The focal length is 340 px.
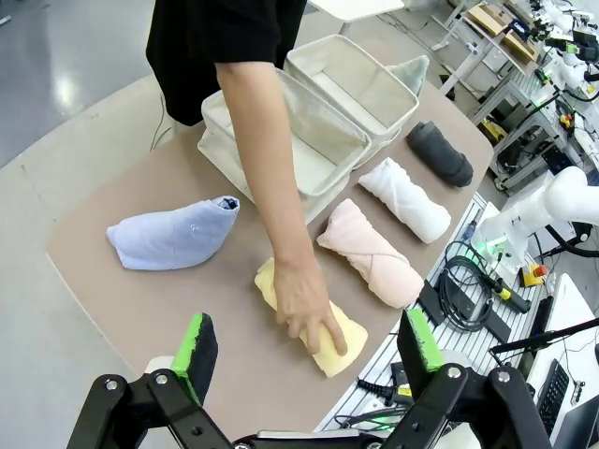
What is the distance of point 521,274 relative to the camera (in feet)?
3.318

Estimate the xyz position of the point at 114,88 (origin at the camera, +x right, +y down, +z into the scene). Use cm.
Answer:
(-108.9, -82.3, 167.6)

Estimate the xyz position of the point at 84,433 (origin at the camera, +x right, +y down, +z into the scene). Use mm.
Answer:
(-59, 56, 67)

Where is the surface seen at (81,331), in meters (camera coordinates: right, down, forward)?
(-0.919, 0.438, 1.182)

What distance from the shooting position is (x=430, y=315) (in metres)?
0.838

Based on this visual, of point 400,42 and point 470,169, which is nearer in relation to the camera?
point 470,169

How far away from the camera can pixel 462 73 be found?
203.9cm

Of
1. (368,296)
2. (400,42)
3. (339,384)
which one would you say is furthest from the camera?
(400,42)

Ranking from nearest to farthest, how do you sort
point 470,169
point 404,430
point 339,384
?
point 404,430 < point 339,384 < point 470,169

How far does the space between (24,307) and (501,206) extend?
3046 mm

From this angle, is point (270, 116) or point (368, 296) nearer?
point (270, 116)

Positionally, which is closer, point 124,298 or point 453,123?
point 124,298

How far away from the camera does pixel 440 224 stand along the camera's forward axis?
693 mm

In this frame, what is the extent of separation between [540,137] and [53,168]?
3.286m

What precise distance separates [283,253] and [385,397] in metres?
0.479

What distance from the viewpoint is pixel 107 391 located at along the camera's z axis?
84mm

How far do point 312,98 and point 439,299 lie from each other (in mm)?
617

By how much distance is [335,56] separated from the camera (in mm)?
817

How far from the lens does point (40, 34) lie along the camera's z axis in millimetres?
1664

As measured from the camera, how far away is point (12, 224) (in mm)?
1212

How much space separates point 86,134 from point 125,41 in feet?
2.770

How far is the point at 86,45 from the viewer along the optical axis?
174.2cm

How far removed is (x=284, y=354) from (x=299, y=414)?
4.36 inches
